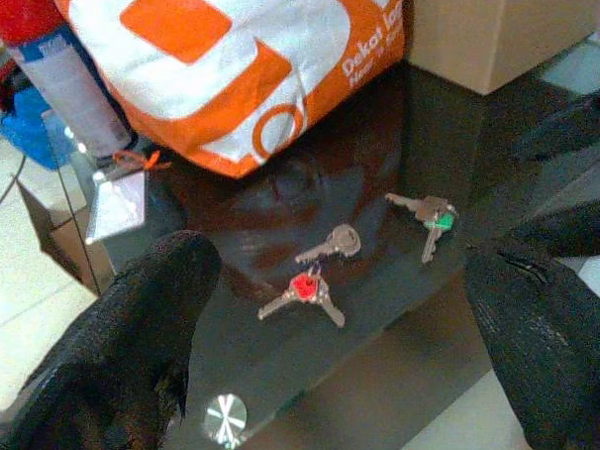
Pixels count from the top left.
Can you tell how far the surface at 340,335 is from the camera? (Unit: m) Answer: 0.287 metres.
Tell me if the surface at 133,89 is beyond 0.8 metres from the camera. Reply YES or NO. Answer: NO.
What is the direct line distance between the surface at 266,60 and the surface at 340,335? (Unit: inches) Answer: 9.0 inches.
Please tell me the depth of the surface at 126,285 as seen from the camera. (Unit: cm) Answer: 7.2 centimetres.
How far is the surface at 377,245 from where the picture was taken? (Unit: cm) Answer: 32.3 centimetres.
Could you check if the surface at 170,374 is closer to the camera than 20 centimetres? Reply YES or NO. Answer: YES.
